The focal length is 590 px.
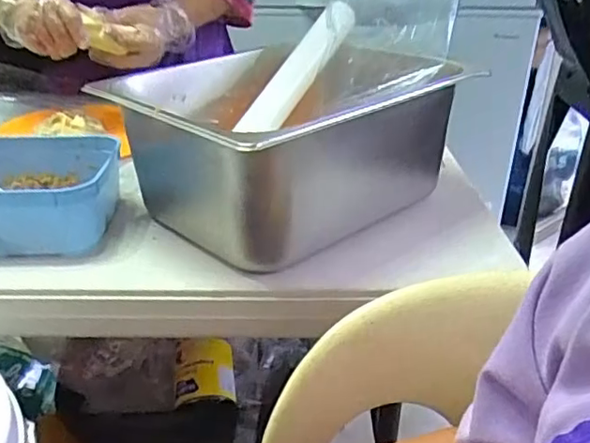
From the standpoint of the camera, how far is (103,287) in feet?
1.63

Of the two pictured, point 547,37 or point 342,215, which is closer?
point 342,215

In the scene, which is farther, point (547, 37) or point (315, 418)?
point (547, 37)

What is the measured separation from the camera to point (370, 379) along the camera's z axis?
43.9 centimetres

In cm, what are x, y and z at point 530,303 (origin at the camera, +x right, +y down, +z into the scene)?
(11.5, 4.0, 29.5)

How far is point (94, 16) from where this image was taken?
785mm

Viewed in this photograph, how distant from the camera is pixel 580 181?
99.9cm

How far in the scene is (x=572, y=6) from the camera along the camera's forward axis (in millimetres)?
911

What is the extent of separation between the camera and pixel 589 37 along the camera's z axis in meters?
0.92

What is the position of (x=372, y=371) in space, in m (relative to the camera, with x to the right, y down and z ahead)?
(0.057, 0.110, 0.439)

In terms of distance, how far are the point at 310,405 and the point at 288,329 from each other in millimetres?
87

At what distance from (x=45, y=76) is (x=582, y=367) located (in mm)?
914

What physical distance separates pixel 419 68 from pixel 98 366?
465 mm

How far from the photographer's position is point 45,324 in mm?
498

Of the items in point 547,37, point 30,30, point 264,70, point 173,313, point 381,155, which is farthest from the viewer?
point 547,37

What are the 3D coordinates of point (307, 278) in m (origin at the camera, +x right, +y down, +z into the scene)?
(0.011, 0.050, 0.527)

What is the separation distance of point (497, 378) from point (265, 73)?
483mm

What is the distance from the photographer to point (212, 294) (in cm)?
49.4

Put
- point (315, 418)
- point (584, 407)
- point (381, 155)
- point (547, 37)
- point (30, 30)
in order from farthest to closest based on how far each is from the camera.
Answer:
point (547, 37) > point (30, 30) > point (381, 155) > point (315, 418) > point (584, 407)

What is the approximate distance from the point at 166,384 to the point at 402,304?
0.36 metres

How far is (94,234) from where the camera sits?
552mm

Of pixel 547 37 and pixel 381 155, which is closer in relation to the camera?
pixel 381 155

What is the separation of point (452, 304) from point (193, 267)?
22.3 centimetres
